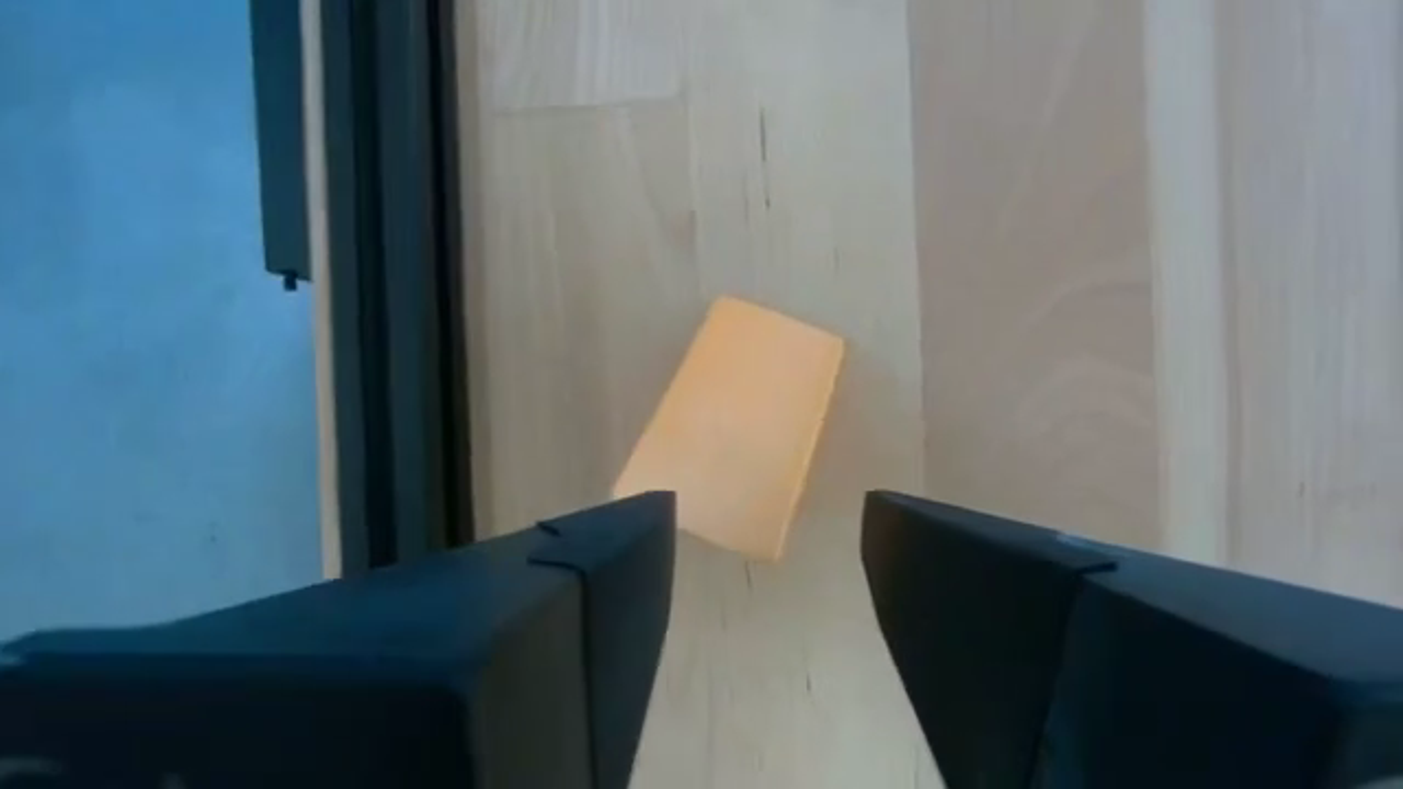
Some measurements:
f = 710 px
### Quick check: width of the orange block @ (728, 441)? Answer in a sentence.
A gripper closing on the orange block @ (728, 441) needs an opening of about 33 millimeters.

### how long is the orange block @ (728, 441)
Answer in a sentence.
The longest measurement of the orange block @ (728, 441) is around 49 millimeters.

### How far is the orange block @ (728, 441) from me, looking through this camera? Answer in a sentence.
Measured from the camera, the orange block @ (728, 441) is 148 millimeters away.

